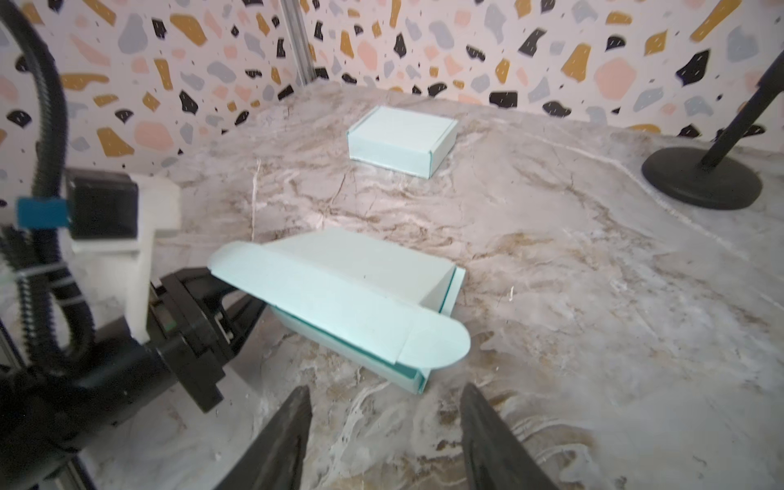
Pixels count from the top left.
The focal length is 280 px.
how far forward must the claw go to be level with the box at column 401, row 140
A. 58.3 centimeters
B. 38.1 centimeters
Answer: B.
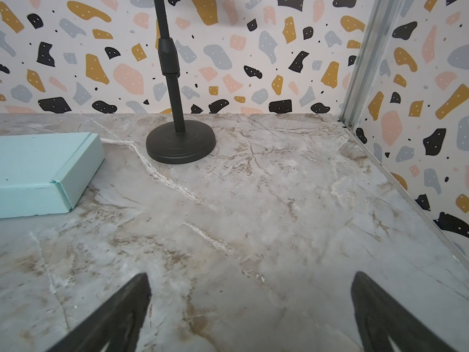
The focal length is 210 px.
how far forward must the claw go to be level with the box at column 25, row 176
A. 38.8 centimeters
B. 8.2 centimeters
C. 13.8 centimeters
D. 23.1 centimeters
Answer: C.
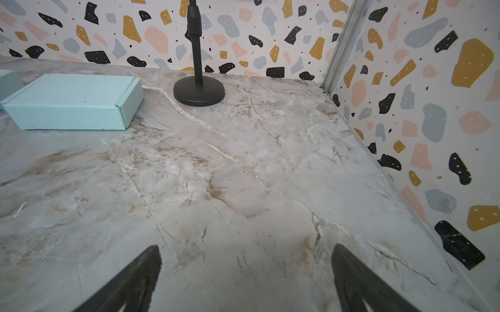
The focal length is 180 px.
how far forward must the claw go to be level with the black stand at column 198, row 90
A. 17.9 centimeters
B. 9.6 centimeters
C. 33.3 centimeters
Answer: C.
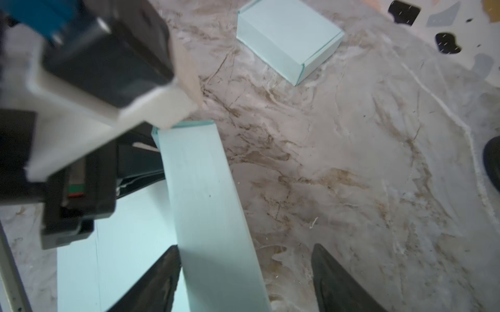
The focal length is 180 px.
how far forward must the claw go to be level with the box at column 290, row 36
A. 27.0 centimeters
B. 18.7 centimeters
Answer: A.
